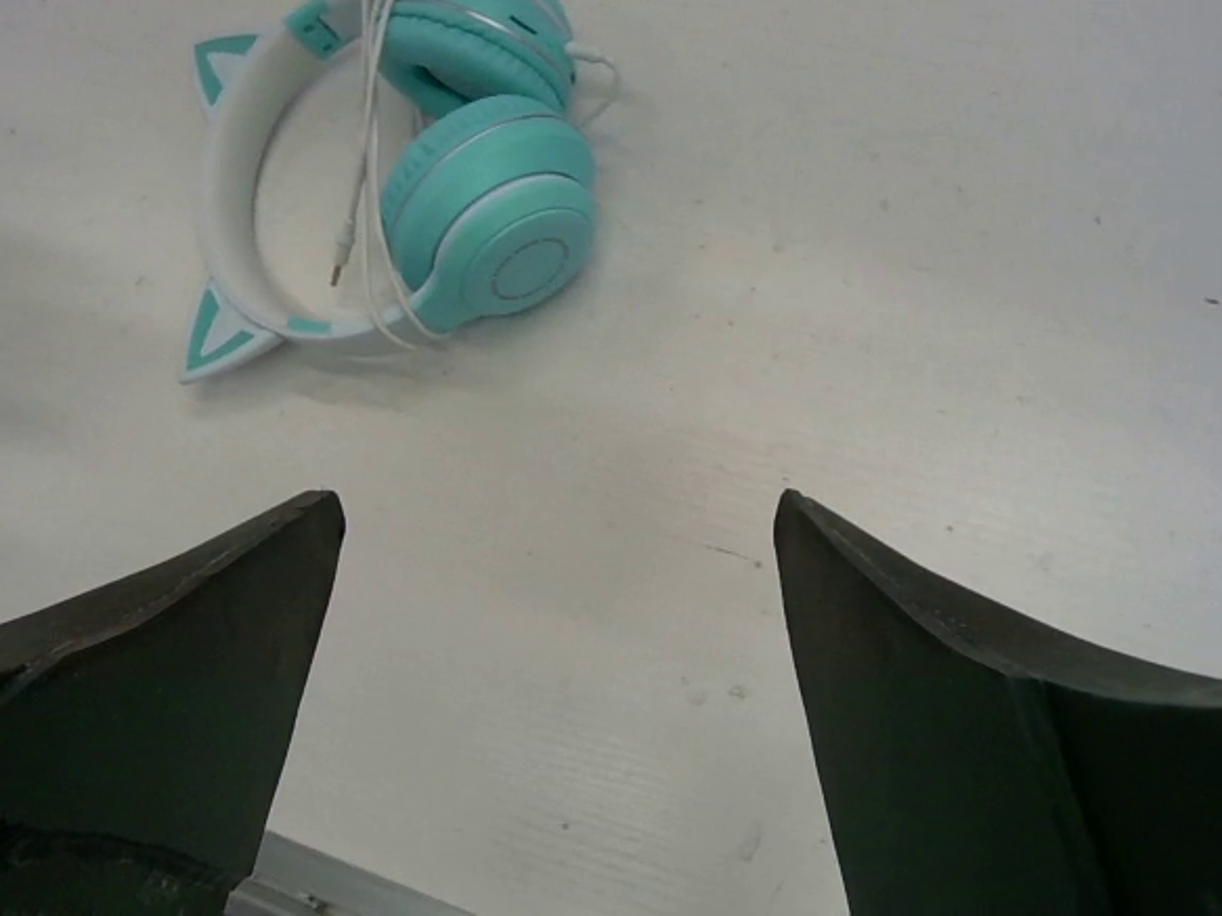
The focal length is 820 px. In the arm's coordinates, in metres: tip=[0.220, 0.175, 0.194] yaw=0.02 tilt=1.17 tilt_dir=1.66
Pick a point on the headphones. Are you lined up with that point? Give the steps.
Headphones: pixel (443, 183)
Where the gripper would land if lowered straight down: (656, 593)
Error right in the picture: about -0.064 m
Error up in the picture: about 0.137 m
Picture right, in the arm's axes = (cos(yaw), sin(yaw)) = (cos(0.02), sin(0.02)) = (1.000, 0.020)
Picture up, in the arm's axes = (-sin(yaw), cos(yaw)) = (-0.020, 1.000)
Move = error right * picture right + error up * picture up = -0.064 * (1.000, 0.020) + 0.137 * (-0.020, 1.000) = (-0.067, 0.136) m
Target = tip + move = (0.220, 0.175) + (-0.067, 0.136) = (0.153, 0.311) m
Length of the move = sqrt((-0.067)^2 + 0.136^2) = 0.152 m
Lined up (within 0.02 m)? 0.152 >= 0.02, so no
